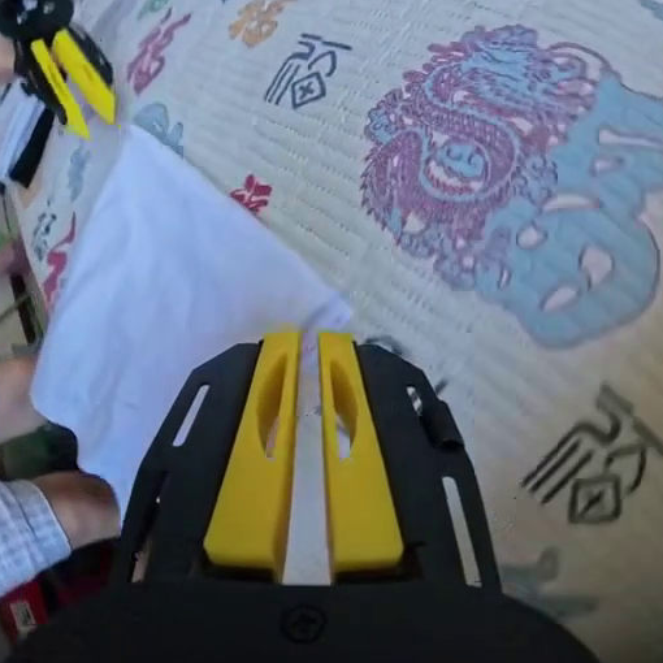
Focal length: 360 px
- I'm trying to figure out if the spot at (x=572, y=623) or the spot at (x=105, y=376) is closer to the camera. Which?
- the spot at (x=572, y=623)
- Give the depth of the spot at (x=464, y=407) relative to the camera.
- about 188 mm
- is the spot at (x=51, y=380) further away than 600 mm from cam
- no
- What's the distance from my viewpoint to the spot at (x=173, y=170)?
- about 286 mm
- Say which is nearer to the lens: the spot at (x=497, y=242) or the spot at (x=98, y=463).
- the spot at (x=497, y=242)
